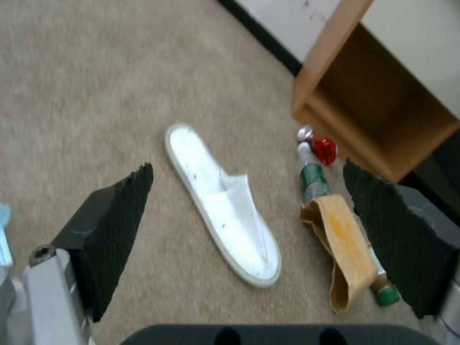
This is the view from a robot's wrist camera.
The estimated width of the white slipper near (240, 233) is 8.7 cm.
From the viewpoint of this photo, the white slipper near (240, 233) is 37.1 cm away.
